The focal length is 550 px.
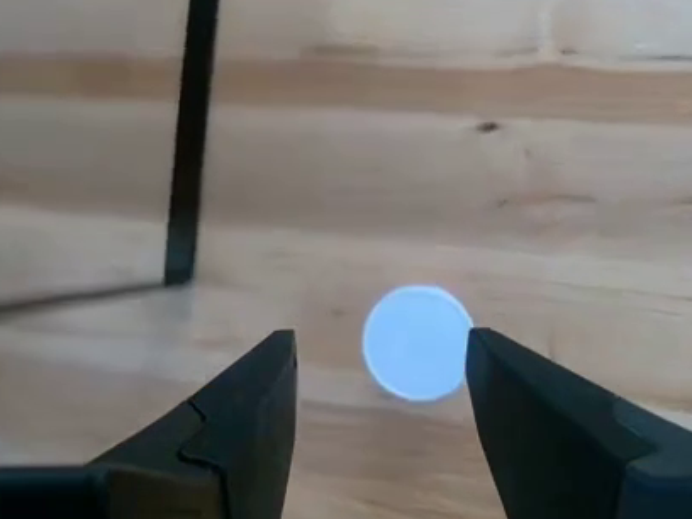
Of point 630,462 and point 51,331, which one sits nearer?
point 630,462

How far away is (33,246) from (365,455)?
153 millimetres

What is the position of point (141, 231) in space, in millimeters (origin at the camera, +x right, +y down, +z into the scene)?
(-78, -11, 209)

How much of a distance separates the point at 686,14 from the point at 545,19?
4.5 cm

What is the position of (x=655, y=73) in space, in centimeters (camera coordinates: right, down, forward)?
(10.3, -6.2, 18.2)

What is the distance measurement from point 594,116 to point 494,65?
1.49 inches

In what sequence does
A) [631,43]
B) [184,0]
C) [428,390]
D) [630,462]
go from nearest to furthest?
[630,462], [428,390], [631,43], [184,0]

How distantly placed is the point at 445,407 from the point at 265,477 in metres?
0.125

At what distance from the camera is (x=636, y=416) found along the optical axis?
70 mm

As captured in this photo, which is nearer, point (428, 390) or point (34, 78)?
point (428, 390)

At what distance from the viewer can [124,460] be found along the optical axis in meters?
0.058

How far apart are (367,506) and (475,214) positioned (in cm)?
11.0

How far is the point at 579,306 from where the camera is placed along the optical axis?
18.5cm

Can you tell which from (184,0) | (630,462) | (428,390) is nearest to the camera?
(630,462)

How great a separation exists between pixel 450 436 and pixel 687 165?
120 millimetres

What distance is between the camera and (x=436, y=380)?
12.7 cm

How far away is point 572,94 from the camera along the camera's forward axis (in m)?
0.186

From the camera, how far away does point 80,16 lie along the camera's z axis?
0.214m

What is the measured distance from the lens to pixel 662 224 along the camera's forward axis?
0.182m

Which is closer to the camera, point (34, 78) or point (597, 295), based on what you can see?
point (597, 295)

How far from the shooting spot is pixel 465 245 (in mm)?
191

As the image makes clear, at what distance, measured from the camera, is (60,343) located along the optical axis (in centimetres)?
21.4

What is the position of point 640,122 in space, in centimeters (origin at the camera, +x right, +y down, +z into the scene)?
(9.8, -4.5, 18.3)
